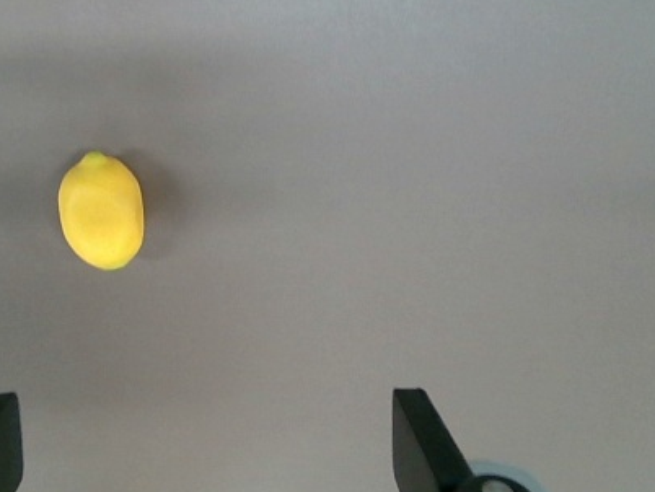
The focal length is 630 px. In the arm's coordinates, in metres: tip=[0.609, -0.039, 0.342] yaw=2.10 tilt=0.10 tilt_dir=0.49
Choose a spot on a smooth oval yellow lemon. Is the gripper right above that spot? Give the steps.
Smooth oval yellow lemon: at (101, 197)
Where the gripper would land: (232, 152)
Offset right in the picture ≈ -0.093 m
Offset up in the picture ≈ -0.023 m
Picture right, in the arm's axes = (cos(yaw), sin(yaw)) = (cos(2.10), sin(2.10)) = (-0.505, 0.863)
Picture up, in the arm's axes = (-sin(yaw), cos(yaw)) = (-0.863, -0.505)
Move = offset right × picture right + offset up × picture up = -0.093 × (-0.505, 0.863) + (-0.023) × (-0.863, -0.505) = (0.067, -0.069) m
Target = tip + move = (0.609, -0.039) + (0.067, -0.069) = (0.676, -0.108) m
Length of the move = √(0.067² + (-0.069)²) = 0.096 m
Lined up (within 0.02 m)? 0.096 ≥ 0.02, so no
